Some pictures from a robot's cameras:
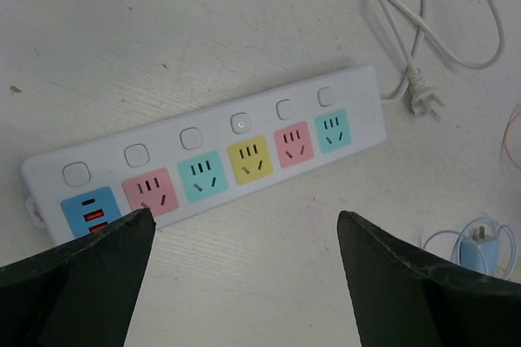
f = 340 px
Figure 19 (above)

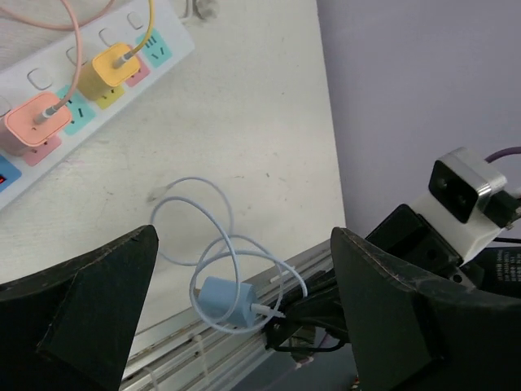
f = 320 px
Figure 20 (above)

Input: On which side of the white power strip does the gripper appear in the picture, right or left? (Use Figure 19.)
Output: right
